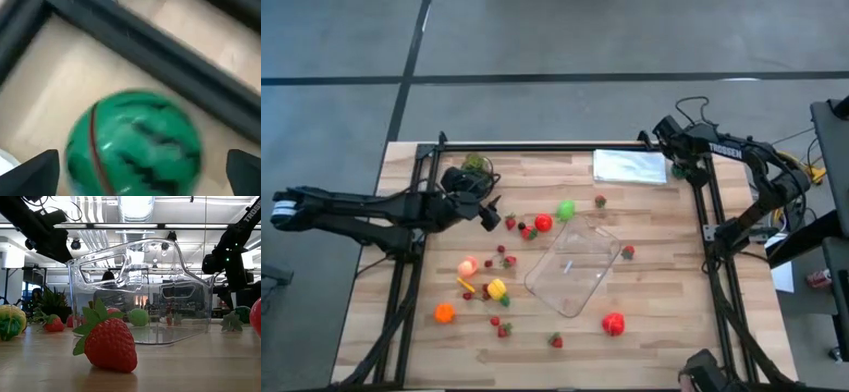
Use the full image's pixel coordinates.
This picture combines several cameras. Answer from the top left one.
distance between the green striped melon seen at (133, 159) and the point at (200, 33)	9 centimetres.
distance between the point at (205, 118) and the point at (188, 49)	4 centimetres.
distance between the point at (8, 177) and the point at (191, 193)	7 centimetres.
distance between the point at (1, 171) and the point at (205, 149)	12 centimetres.
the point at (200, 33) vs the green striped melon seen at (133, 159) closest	The green striped melon seen at (133, 159).
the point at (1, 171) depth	14 centimetres.
